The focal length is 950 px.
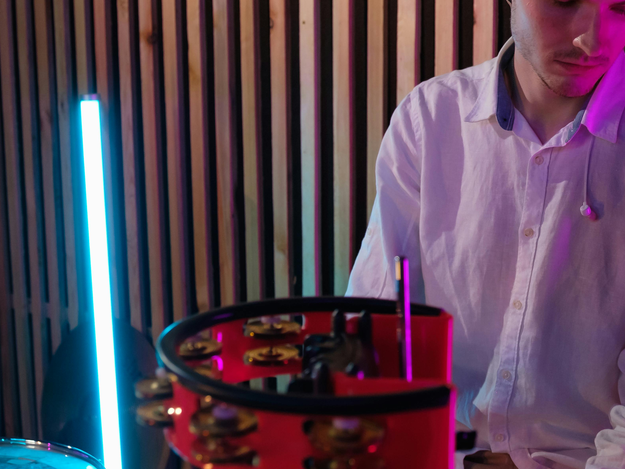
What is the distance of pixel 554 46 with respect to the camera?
1457 mm

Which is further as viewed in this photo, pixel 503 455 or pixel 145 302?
pixel 145 302

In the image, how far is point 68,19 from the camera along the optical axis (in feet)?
10.0

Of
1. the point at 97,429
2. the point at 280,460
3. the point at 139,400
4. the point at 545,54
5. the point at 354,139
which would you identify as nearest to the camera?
the point at 280,460

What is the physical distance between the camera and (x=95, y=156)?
96.3 inches

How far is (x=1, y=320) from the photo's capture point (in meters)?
3.57

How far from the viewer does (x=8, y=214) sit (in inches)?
137

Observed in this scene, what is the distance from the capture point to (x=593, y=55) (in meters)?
1.43

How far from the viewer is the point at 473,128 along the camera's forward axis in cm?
168

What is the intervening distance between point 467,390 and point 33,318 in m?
2.15

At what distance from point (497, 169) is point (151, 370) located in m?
1.62

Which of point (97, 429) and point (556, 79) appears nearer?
point (556, 79)

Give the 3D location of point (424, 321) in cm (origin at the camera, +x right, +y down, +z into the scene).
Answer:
(10, 8, 86)

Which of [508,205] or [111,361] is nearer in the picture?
[508,205]

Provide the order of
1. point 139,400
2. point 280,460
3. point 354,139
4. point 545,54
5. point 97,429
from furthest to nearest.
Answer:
point 97,429 > point 354,139 > point 545,54 > point 139,400 > point 280,460

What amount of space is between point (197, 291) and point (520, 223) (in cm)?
143

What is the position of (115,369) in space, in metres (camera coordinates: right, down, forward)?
(-0.56, 0.38, 2.68)

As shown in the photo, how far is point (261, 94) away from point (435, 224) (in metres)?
1.04

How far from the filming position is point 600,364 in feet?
5.10

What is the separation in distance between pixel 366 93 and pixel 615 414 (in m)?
1.17

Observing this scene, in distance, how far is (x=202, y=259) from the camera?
2.80m

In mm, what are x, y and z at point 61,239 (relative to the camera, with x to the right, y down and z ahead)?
(-868, 16, 3272)

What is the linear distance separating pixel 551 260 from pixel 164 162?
63.3 inches
